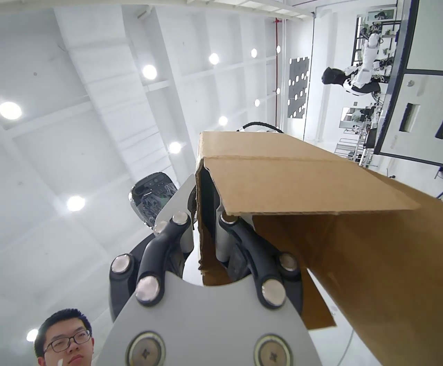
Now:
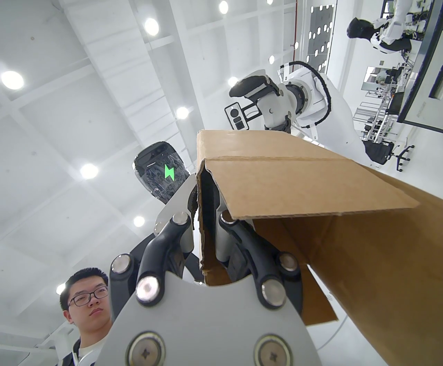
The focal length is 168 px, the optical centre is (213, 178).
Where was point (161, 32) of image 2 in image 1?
[158, 77]
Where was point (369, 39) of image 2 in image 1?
[341, 84]
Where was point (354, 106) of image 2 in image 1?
[334, 142]
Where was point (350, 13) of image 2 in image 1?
[323, 64]
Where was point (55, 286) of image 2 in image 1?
[25, 333]
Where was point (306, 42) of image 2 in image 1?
[286, 88]
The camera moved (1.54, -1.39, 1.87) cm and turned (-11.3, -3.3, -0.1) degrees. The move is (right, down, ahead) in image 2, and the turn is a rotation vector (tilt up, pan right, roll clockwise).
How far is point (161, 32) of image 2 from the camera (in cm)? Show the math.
Match in image 1: (158, 77)
Lens distortion: too large to triangulate
Estimated depth ≈ 264.1 cm
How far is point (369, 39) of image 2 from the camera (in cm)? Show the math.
Match in image 1: (341, 84)
Lens distortion: too large to triangulate
Estimated depth ≈ 135.2 cm
